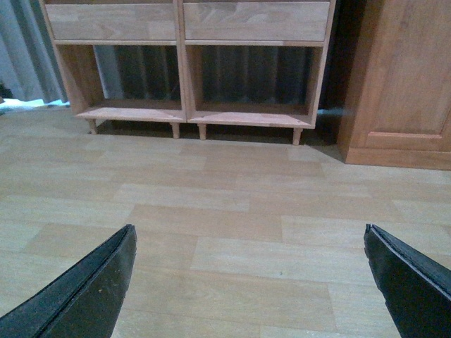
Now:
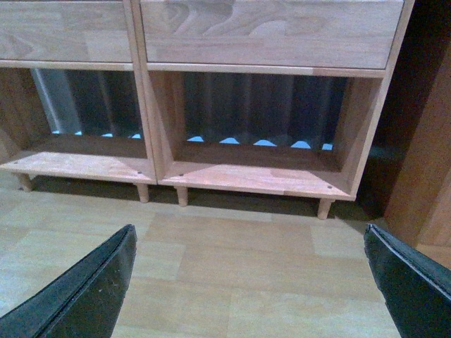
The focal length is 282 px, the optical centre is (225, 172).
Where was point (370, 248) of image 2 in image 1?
on the gripper
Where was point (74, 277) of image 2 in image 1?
on the gripper
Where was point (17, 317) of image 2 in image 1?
on the gripper
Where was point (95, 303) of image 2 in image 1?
on the gripper
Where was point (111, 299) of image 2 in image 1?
on the gripper
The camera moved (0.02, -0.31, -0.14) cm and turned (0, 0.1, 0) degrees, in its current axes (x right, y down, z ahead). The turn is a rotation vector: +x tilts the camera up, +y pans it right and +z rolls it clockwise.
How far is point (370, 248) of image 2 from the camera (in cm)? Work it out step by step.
Same point in image 1: it moves with the camera, so can't triangulate
Depth by eye ≈ 9.7 cm
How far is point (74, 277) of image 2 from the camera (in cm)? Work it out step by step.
Same point in image 1: it moves with the camera, so can't triangulate
Depth by eye ≈ 7.2 cm
